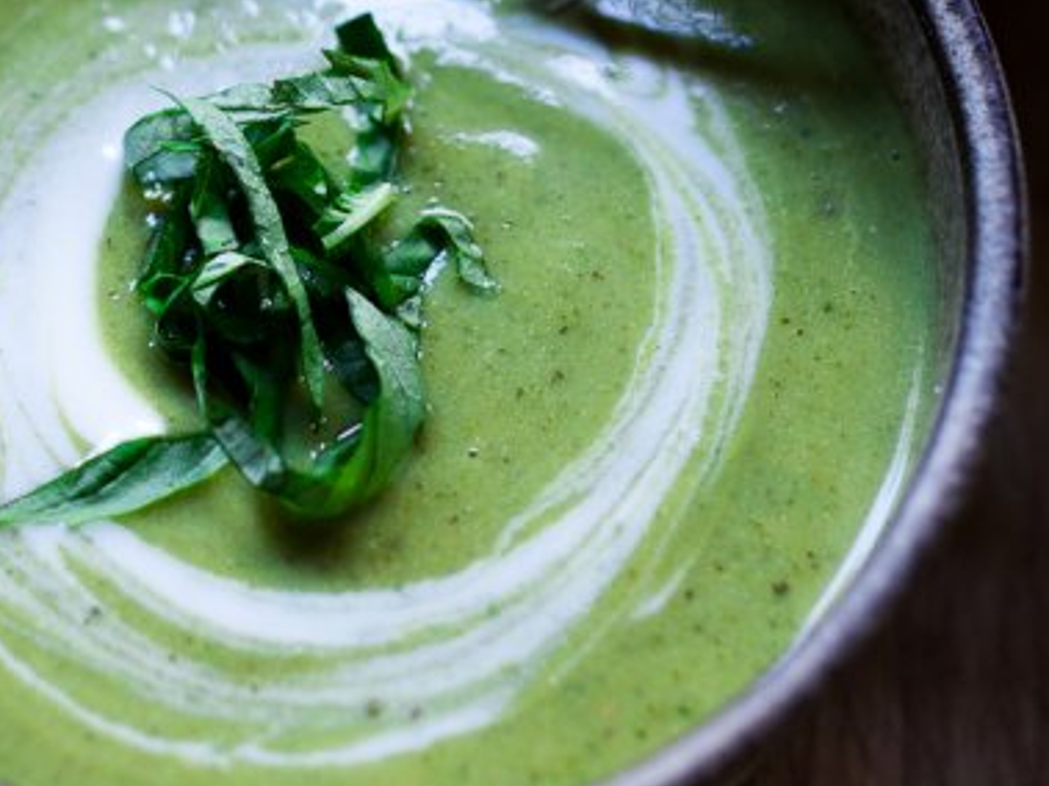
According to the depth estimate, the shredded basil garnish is 13.4 inches from the camera.
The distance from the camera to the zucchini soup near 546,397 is 13.4 inches.
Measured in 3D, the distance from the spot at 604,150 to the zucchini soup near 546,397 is 1.1 inches.
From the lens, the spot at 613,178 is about 13.9 inches away.
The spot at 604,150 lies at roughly 14.0 inches from the camera.
